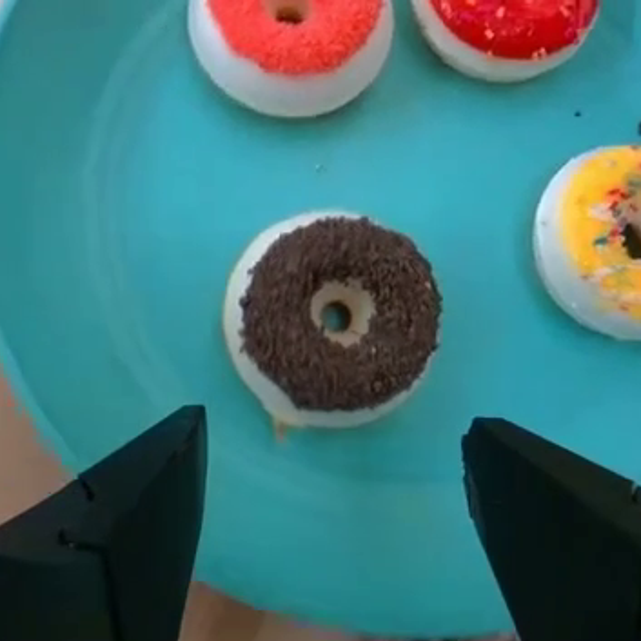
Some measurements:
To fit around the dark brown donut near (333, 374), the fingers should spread 4 cm.
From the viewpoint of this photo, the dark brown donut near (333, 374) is 13 cm away.
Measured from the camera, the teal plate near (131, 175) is 14 cm away.
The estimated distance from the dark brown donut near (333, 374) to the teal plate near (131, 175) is 7 cm.
